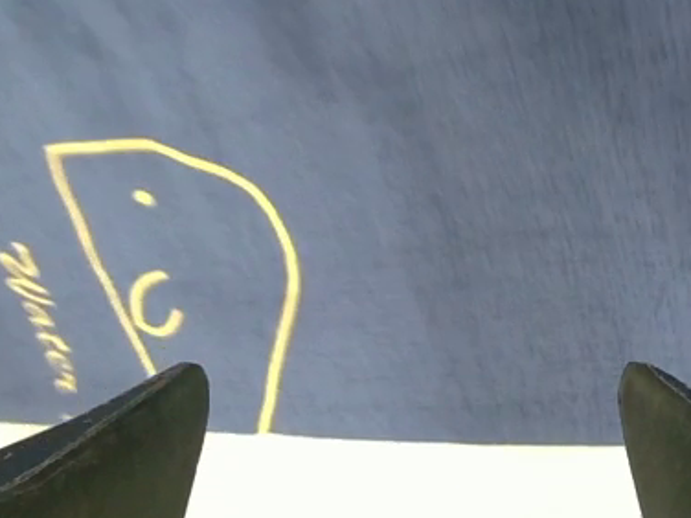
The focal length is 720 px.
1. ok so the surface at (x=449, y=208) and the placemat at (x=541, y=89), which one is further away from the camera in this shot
the surface at (x=449, y=208)
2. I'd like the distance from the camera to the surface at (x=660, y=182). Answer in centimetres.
20.1 cm
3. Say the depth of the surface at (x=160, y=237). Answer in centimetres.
31.3 cm
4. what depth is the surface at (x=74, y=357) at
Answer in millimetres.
387 mm
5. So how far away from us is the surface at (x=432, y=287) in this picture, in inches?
10.1 in
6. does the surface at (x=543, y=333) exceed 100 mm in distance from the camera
yes
